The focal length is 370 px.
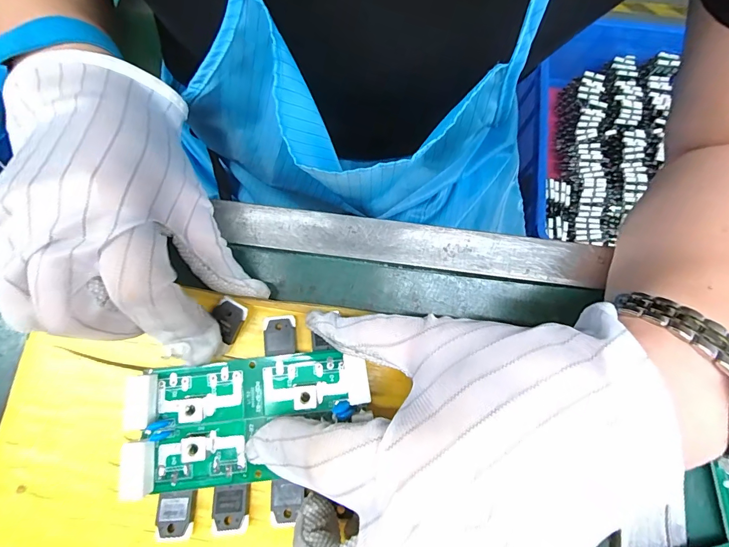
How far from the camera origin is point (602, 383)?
0.12 meters

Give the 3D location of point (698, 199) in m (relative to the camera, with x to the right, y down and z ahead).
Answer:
(0.156, -0.035, 0.177)

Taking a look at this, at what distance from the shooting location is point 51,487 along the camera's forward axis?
0.18 meters

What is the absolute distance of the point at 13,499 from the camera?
0.18m

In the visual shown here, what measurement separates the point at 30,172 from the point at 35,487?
145mm

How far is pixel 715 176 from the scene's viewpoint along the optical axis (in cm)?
18.7

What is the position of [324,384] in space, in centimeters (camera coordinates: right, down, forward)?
(-1.9, 5.2, 18.0)

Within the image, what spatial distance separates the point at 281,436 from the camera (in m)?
0.15

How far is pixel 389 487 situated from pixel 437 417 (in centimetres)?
2.6

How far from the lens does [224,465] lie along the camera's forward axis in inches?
6.80

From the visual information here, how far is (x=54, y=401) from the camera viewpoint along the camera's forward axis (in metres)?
0.18

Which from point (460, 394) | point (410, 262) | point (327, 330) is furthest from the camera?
point (410, 262)

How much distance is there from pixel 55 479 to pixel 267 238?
15.0 centimetres

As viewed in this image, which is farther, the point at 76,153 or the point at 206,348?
the point at 206,348

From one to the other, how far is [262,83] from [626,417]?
0.22m

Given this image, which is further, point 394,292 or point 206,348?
point 394,292

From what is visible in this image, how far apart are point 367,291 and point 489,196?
242 mm

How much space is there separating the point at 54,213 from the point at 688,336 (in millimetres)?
229

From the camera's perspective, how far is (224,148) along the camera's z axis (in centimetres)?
26.1

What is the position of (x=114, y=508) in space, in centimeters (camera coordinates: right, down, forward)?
(-11.4, 10.6, 17.4)

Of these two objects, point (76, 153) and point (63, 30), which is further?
point (63, 30)

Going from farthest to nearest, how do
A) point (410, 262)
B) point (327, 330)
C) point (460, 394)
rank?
point (410, 262) > point (327, 330) > point (460, 394)

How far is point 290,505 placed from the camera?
171mm
